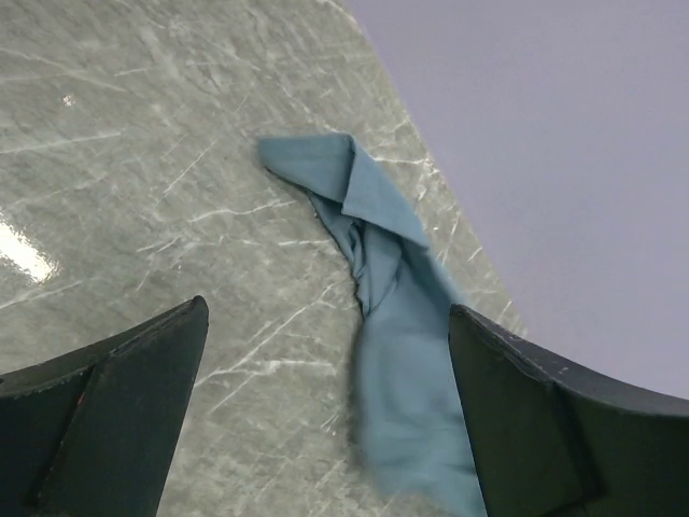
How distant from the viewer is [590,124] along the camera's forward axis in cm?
54.6

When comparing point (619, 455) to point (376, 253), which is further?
point (376, 253)

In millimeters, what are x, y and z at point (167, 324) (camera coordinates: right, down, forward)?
(-49, 18, 118)

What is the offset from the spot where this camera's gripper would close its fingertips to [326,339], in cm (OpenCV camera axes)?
(-1.3, 7.5, 35.0)

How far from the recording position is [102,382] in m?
0.086

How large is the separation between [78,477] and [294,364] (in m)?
0.391

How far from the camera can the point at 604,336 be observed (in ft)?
2.625

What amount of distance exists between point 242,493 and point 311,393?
0.120 meters

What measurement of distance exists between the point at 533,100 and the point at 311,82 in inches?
11.71

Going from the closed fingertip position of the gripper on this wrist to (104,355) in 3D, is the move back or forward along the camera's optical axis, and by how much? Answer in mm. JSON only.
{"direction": "back", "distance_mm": 57}

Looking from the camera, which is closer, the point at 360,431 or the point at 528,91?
the point at 360,431

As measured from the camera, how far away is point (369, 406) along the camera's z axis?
0.508 m

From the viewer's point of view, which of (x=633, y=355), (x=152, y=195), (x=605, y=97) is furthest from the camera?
(x=633, y=355)

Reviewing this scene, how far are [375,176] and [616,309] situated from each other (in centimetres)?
53.5

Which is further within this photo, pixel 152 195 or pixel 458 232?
pixel 458 232

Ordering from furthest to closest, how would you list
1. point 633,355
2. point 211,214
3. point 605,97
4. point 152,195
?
point 633,355 > point 605,97 > point 211,214 > point 152,195

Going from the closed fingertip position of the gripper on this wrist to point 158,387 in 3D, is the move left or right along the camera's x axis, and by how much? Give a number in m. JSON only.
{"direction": "left", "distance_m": 0.044}

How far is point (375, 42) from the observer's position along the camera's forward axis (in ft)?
2.006

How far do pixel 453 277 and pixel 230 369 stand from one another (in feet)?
1.401

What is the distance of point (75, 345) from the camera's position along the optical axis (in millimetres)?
321

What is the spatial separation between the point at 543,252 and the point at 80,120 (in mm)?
692

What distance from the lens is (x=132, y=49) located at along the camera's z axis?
37.3 centimetres

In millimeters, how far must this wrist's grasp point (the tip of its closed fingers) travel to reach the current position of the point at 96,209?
279

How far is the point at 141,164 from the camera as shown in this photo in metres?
0.369

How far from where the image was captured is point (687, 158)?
0.520m

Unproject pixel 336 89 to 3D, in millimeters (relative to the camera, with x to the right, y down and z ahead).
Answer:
(-9, -225, 553)

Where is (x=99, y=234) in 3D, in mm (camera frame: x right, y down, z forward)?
(-198, -22, 340)
